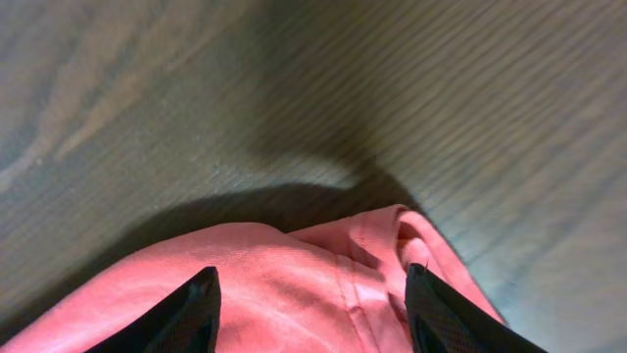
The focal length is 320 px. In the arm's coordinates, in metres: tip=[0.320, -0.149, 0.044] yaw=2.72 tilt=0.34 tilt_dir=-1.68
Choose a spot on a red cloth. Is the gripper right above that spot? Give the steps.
Red cloth: pixel (312, 280)
Spot straight below the gripper: (322, 240)
Error right in the image ≈ -0.003 m
Error up in the image ≈ -0.017 m
Image right, in the arm's axes = (cos(yaw), sin(yaw)) = (cos(2.72), sin(2.72)) = (-0.912, 0.409)
Image up, in the arm's axes = (-sin(yaw), cos(yaw)) = (-0.409, -0.912)
Move = error right * image right + error up * image up = -0.003 * (-0.912, 0.409) + (-0.017) * (-0.409, -0.912) = (0.010, 0.014) m
New position = tip + move = (0.320, -0.149) + (0.010, 0.014) = (0.330, -0.135) m
Length of the move = sqrt(0.010^2 + 0.014^2) = 0.017 m
Lined up (within 0.02 m)? 0.017 < 0.02, so yes
